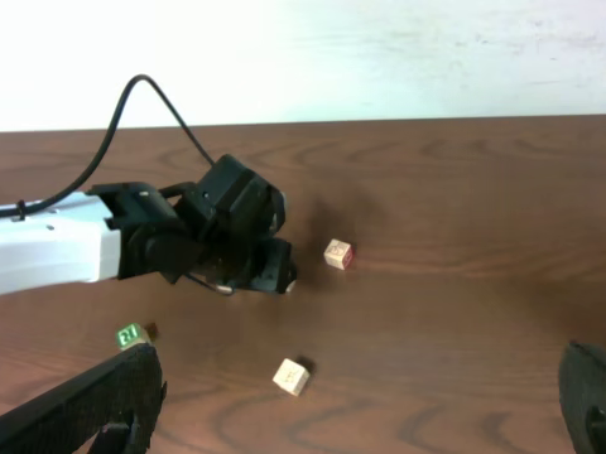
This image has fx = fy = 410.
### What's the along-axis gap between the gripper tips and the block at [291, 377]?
307 millimeters

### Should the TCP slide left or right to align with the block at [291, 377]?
left

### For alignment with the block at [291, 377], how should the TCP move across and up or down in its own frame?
left: 79 millimeters / down: 309 millimeters

